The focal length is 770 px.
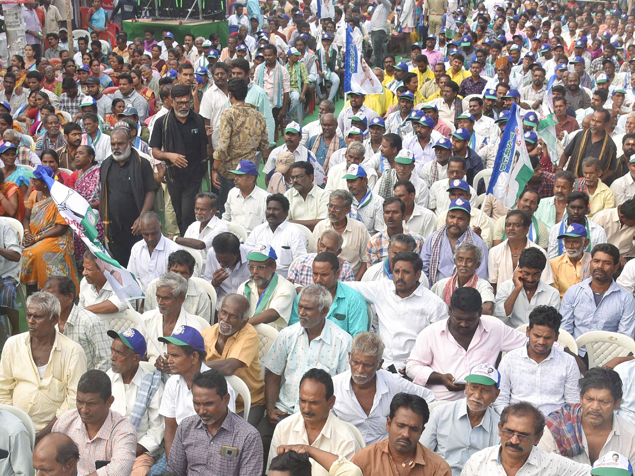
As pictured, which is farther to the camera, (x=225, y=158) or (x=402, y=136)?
(x=402, y=136)

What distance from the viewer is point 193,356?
4.66m

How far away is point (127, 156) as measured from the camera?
7.54 metres

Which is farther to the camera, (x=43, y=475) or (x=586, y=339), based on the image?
(x=586, y=339)

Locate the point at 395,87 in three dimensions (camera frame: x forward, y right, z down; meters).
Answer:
(12.42, 1.26, -2.44)

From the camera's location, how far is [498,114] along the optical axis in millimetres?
10633

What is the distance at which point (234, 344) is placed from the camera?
5.10 metres

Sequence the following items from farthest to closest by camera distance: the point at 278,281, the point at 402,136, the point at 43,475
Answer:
the point at 402,136
the point at 278,281
the point at 43,475

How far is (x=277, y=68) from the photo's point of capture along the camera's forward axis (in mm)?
12227

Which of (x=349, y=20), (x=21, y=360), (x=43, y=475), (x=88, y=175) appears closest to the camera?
(x=43, y=475)

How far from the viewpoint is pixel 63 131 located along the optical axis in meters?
9.46

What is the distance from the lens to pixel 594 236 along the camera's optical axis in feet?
22.3

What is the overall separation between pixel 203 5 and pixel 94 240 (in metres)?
13.6

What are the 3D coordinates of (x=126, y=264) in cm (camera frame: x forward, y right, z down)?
(788, -196, 27)

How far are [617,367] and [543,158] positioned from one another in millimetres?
4721

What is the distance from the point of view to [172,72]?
12188mm

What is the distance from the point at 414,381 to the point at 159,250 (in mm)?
2561

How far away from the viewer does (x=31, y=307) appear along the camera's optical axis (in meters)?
4.90

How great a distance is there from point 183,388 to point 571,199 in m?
3.91

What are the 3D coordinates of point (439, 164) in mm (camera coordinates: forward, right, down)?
(8469, 1345, -814)

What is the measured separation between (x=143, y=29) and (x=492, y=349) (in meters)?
14.3

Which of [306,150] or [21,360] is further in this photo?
[306,150]

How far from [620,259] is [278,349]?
12.0 feet
